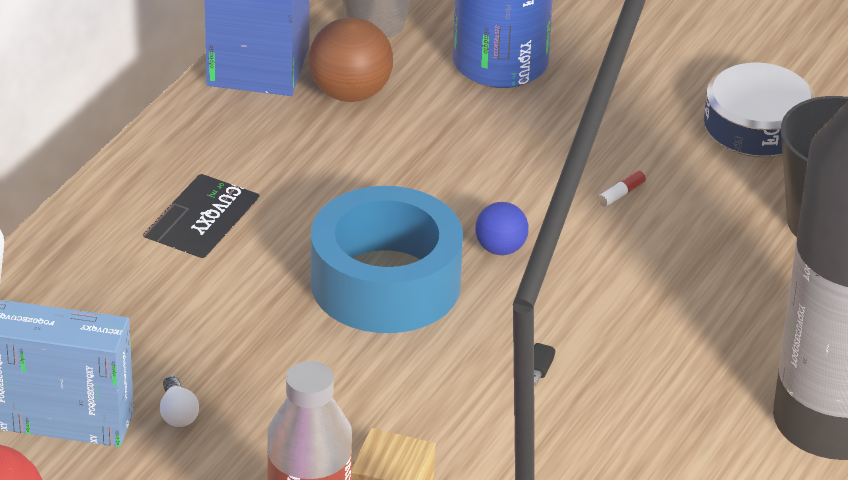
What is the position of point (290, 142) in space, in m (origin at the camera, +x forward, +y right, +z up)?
(2.313, -0.104, 0.076)

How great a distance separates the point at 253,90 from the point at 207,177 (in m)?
0.115

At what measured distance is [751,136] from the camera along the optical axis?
2298 millimetres

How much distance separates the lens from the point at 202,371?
2.107 metres

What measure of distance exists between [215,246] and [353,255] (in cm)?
10.3

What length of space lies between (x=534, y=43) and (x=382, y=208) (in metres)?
0.239

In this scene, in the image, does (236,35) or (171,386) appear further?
(236,35)

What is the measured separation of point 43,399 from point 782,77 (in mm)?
667

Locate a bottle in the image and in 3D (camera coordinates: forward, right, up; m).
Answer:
(309, 429), at (1.877, -0.072, -0.120)

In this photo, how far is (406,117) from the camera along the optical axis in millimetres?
2341

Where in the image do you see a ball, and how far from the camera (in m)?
(351, 59), 2.309 m

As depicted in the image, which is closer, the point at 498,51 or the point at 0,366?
the point at 0,366

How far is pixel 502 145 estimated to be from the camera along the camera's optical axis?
2.317 m

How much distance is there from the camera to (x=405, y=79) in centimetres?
238.0

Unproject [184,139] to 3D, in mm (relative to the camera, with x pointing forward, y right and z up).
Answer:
(2312, -187, 78)

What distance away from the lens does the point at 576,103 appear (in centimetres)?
236.2

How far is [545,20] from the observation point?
7.699 feet

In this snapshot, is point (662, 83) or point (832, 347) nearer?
point (832, 347)

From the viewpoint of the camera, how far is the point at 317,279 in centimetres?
215.2
